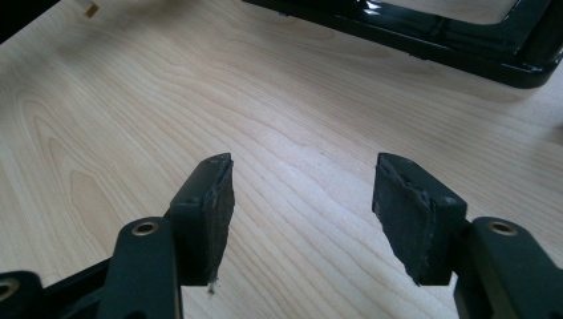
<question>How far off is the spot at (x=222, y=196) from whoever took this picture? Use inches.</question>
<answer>3.2</answer>
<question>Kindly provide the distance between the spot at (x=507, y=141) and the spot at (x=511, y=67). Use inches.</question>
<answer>1.8</answer>
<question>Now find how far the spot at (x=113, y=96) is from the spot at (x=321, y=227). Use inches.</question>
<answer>9.3</answer>
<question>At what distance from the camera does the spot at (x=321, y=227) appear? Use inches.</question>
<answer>6.4</answer>
